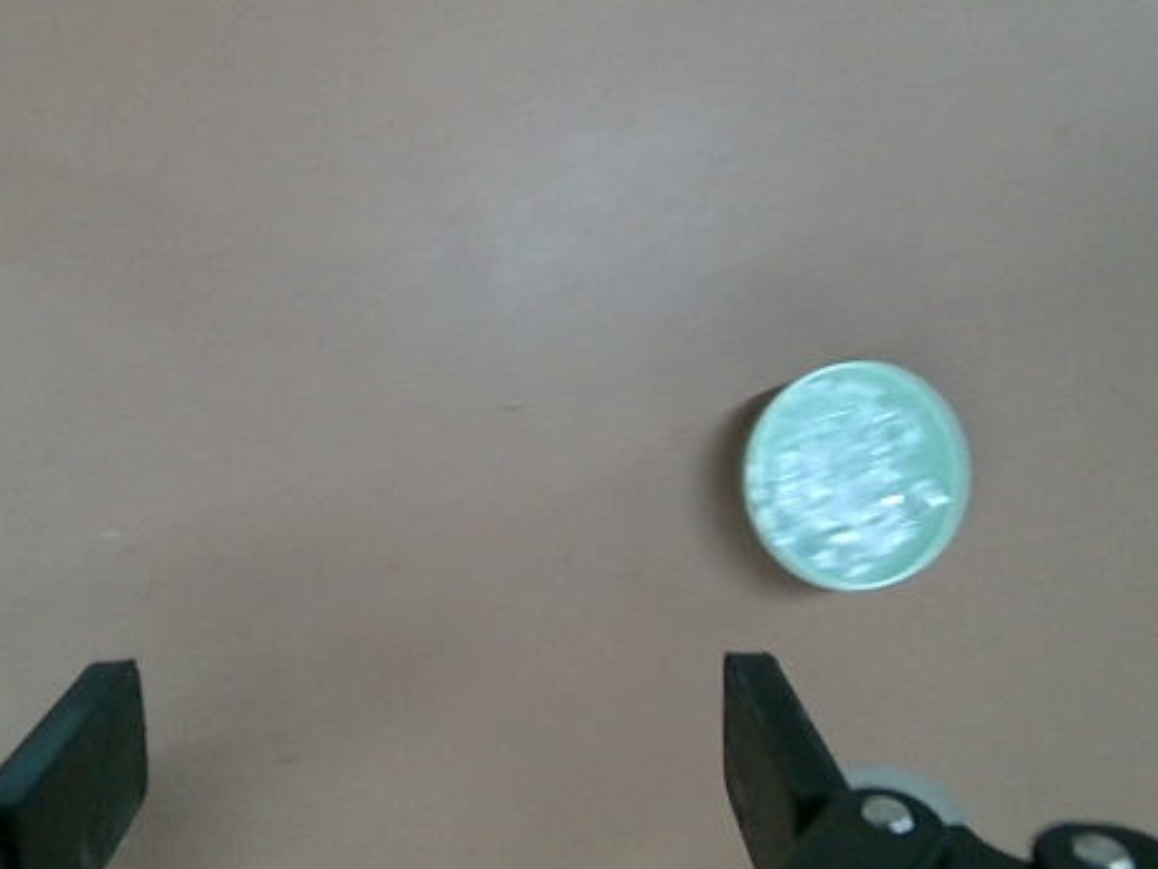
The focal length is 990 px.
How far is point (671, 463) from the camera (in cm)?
61.9
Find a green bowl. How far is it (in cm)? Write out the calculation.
Pixel: (859, 453)
Endpoints: (857, 362), (857, 588)
Size in the image = 588 − 362 = 226 px
Real size ≈ 13.5 cm
Distance from the camera = focal length × real size ÷ size in the image = 990 × 13.5 ÷ 226 = 59.1 cm
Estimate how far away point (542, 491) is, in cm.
60.9
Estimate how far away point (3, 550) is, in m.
0.57
